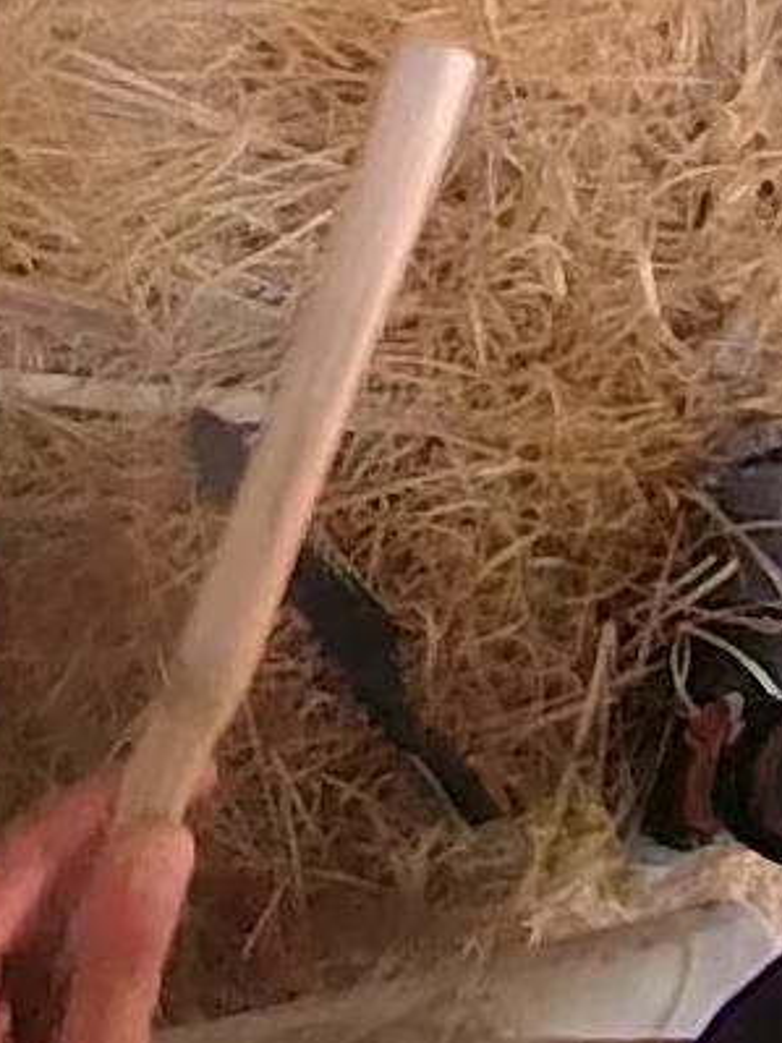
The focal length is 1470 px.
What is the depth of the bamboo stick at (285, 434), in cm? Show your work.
Edge pixels: (443, 38), (143, 825)
Actual span ~ 19.1 cm
Apparent span = sqrt((443 - 143)**2 + (825 - 38)**2) = 842 px
Depth = focal length * actual span / apparent span = 1470 * 19.1 / 842 = 33.3 cm
